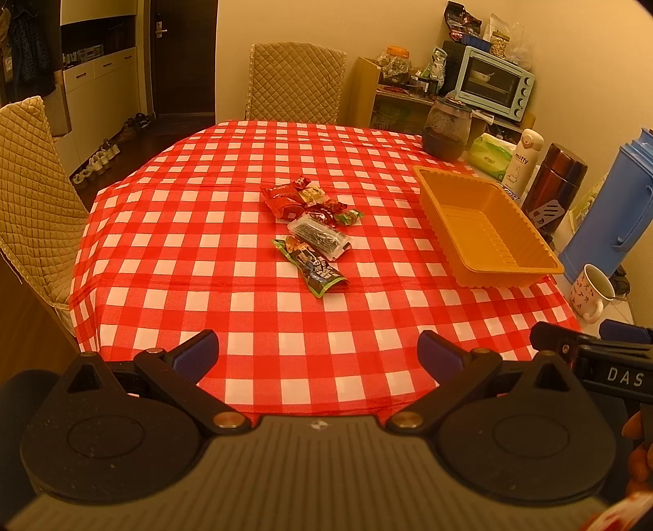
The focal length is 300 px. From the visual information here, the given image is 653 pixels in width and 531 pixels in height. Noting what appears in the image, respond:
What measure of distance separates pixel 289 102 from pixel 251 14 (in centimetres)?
54.8

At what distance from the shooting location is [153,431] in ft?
0.165

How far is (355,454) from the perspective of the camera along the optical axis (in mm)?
50

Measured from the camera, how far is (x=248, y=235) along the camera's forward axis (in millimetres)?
438

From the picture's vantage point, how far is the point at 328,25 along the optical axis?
1.197 m

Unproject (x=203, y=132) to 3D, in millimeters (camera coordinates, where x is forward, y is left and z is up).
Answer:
(707, 296, 325)

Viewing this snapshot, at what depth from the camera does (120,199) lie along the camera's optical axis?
0.469 meters

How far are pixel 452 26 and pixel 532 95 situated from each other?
55.4 cm

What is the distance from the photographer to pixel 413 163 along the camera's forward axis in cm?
69.6

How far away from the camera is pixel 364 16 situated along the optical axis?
1.164m

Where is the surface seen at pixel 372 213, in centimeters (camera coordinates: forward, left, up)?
(51.4, -9.3, 7.6)

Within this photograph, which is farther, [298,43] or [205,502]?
[298,43]

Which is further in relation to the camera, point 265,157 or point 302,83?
point 302,83

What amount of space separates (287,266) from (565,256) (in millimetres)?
561

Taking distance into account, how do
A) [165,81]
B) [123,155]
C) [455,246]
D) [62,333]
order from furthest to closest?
[165,81] > [123,155] > [62,333] > [455,246]

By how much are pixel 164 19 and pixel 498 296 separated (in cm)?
349.8

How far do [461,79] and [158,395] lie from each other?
1560 mm

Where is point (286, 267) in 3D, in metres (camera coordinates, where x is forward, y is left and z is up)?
(0.401, 0.040, -0.013)

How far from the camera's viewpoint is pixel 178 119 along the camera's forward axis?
2.754 m

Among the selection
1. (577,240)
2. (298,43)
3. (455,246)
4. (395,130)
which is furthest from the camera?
(395,130)

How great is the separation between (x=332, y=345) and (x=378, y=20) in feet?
5.183

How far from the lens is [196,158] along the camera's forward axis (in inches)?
23.63

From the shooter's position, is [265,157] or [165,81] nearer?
[265,157]
